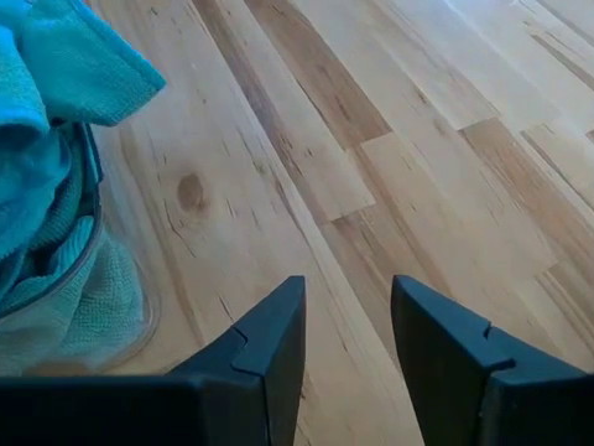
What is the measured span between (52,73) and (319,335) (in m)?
0.17

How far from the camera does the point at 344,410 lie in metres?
0.20

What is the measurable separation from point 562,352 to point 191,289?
8.39 inches

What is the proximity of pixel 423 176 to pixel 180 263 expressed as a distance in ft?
0.56

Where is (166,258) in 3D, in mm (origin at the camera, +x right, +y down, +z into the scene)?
(-79, 21, 247)

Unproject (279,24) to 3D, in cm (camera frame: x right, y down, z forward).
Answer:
(-1.6, -18.1, 36.6)

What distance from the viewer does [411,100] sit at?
31.6 centimetres

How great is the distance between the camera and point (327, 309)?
230mm

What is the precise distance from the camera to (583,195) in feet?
0.88

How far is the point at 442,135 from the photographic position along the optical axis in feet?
0.98

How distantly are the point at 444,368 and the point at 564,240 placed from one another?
0.762 feet

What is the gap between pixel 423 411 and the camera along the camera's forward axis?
0.08m

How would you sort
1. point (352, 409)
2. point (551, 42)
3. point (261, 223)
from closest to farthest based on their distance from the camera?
point (352, 409) → point (261, 223) → point (551, 42)

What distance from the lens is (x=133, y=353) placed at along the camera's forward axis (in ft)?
0.72

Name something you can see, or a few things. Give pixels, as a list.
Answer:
- clear basket [111,304]

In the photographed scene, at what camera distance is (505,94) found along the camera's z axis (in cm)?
31.9

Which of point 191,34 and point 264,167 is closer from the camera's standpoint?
point 264,167

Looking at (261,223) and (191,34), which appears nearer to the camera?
(261,223)
